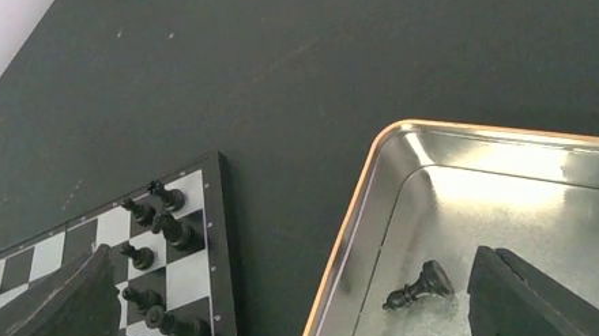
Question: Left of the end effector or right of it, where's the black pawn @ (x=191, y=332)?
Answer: left

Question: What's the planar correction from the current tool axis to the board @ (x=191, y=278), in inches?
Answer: 2.4 left / 7.1 down

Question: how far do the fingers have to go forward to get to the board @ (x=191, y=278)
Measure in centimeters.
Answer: 18.1

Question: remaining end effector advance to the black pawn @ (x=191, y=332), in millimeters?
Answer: 143

